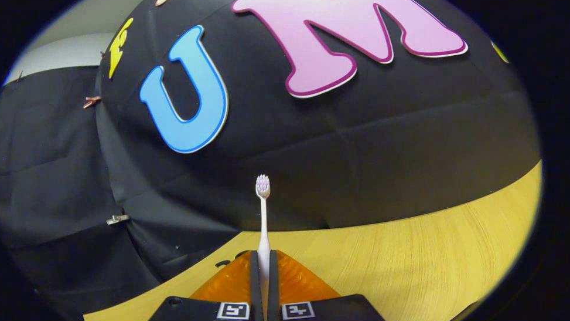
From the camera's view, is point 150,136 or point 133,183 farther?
point 133,183

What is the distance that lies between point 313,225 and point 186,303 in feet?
1.342

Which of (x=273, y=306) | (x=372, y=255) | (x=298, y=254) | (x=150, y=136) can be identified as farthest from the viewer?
(x=150, y=136)

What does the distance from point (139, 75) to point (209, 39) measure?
331 mm

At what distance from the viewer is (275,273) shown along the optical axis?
0.312 ft

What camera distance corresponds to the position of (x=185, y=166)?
49.1 cm

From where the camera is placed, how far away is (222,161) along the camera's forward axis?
1.423 ft

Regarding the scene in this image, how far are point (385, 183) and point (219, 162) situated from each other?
371mm

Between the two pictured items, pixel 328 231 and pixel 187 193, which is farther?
pixel 187 193

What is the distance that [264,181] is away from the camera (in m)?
0.181

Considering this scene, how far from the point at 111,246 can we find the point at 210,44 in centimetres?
97.8

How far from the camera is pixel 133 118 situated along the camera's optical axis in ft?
1.666

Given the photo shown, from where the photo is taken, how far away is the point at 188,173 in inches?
19.63

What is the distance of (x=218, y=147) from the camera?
1.375ft

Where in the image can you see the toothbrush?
(262, 217)

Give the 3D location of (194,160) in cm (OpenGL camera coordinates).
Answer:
(-24.2, 0.2, -46.7)

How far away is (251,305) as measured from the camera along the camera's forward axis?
0.207 ft

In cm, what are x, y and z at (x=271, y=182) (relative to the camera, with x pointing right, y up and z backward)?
(-2.9, -5.5, -41.4)
